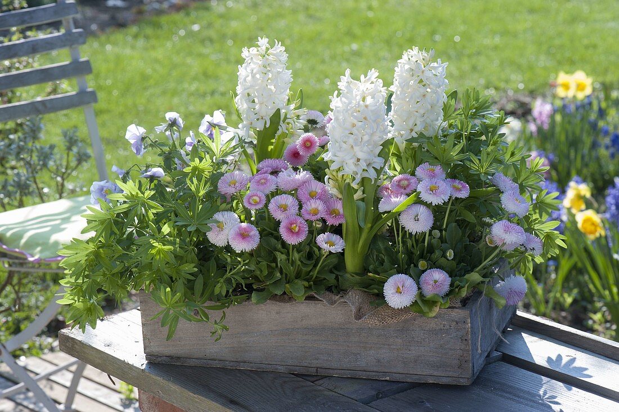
What is the maximum extent of the weathered wooden crate? Answer: Approximately 0.42 m.
